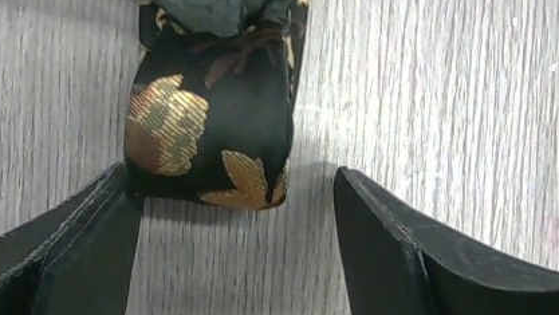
Prompt: the fabric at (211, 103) less than 2 centimetres from the end effector fingertips
(Y/N)
Response: N

